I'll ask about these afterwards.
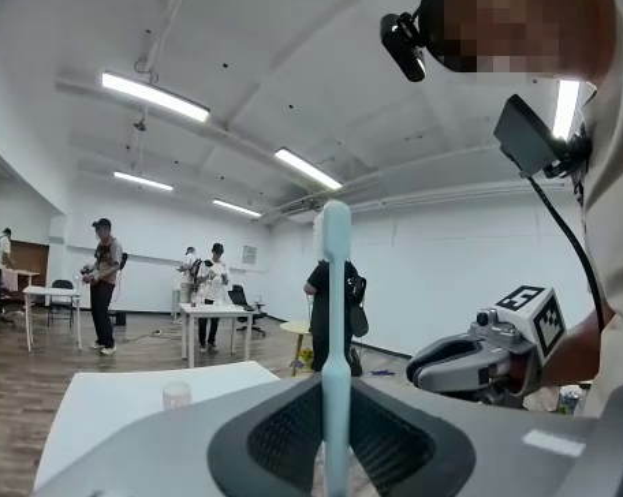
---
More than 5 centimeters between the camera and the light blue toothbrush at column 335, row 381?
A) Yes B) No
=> A
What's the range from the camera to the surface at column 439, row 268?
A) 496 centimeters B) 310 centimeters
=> B
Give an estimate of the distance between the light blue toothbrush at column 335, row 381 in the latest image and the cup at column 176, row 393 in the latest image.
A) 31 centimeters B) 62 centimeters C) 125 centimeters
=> B
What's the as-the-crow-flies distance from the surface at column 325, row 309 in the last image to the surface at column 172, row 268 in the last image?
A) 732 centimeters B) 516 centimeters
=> B
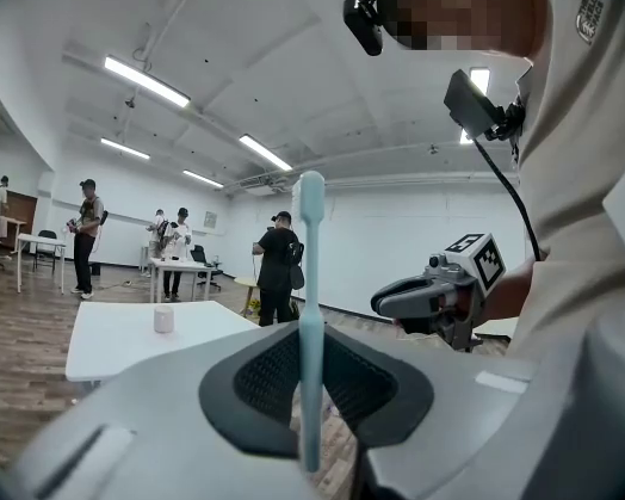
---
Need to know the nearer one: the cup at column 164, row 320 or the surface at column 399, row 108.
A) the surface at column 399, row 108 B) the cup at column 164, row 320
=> B
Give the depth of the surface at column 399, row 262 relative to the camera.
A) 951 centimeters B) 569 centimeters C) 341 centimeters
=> C
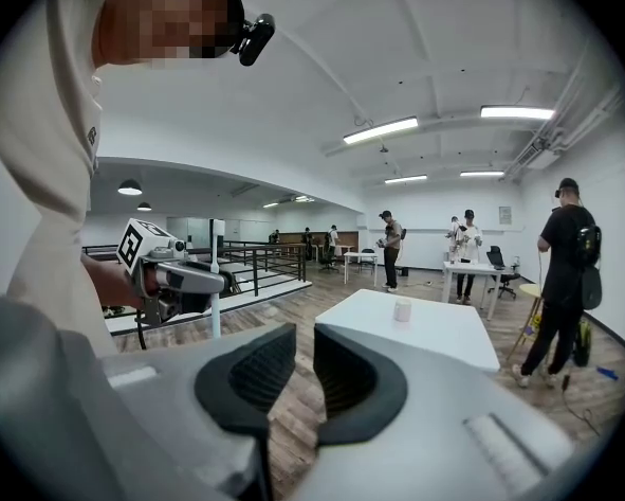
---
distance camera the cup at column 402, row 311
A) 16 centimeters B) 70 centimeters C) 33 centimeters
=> B
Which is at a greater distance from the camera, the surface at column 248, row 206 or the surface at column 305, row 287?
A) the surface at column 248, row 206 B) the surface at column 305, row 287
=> A
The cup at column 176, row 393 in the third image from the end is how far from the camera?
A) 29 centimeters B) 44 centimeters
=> B
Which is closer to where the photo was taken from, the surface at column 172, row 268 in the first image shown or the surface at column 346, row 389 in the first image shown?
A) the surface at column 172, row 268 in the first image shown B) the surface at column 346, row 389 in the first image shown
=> B
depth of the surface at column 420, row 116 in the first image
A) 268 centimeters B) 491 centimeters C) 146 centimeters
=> A
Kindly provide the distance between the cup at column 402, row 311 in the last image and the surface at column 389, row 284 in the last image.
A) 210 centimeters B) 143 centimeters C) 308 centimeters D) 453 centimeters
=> C
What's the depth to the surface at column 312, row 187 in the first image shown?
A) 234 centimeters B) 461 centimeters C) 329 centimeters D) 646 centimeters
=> B
